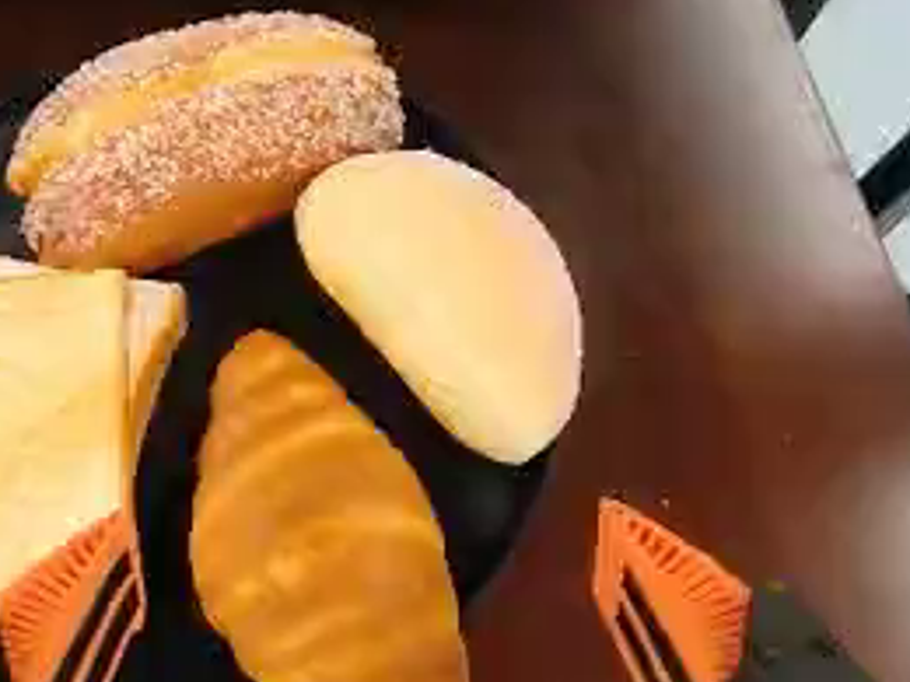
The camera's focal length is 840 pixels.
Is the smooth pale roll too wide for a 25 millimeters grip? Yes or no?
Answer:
Yes.
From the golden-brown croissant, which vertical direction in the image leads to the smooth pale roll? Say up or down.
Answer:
Up.
